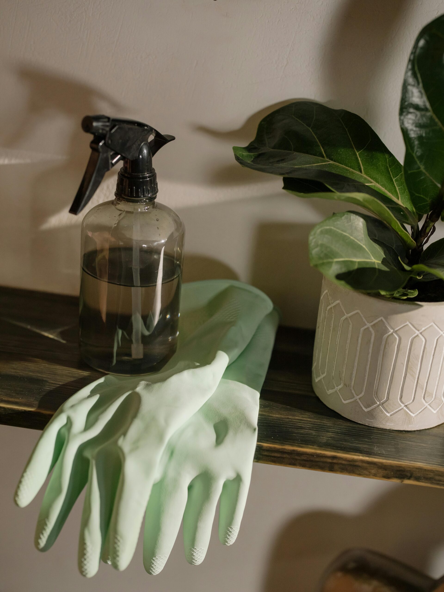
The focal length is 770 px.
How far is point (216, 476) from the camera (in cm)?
58.3
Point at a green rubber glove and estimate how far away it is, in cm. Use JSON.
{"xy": [134, 424], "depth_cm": 58.9}
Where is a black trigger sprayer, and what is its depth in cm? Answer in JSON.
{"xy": [128, 253], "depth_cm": 65.1}
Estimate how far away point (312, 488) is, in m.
0.86
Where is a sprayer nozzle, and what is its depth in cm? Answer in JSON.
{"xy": [116, 150], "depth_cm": 57.9}
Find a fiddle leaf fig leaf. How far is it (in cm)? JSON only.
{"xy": [327, 152], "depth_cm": 64.5}
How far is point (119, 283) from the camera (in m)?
0.65
